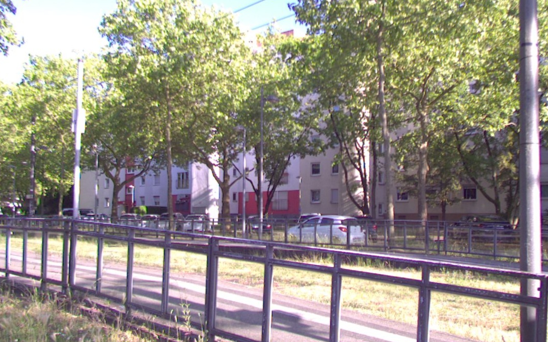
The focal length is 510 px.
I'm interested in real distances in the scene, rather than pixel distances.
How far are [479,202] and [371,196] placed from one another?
9102 millimetres

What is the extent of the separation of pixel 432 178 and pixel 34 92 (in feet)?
95.4

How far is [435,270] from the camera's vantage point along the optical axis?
1210cm

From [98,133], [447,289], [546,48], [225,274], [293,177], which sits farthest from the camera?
[293,177]

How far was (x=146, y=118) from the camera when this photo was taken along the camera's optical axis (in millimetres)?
29827

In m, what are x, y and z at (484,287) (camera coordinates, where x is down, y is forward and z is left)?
(2.09, 9.24, -3.88)

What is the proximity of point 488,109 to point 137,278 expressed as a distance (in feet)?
85.8

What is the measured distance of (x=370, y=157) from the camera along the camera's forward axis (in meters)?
41.7

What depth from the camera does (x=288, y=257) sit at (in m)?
15.5

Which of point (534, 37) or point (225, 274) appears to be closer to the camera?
point (534, 37)

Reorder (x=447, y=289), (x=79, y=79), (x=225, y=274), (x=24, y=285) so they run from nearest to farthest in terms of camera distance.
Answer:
(x=79, y=79), (x=24, y=285), (x=447, y=289), (x=225, y=274)

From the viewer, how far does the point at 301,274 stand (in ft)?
37.6

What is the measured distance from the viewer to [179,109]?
29.1m

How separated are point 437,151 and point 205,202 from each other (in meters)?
28.8

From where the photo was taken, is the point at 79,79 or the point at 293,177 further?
the point at 293,177

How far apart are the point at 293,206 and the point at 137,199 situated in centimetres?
2648

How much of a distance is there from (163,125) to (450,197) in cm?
2567

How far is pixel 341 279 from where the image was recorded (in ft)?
34.1

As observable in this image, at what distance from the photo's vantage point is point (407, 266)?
12.7m

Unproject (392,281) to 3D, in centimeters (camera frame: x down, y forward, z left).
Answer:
(205, 960, -225)

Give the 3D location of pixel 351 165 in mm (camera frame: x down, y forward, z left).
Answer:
(-419, 45461, -6898)

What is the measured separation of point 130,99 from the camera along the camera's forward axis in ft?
101

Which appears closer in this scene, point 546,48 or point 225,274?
point 546,48
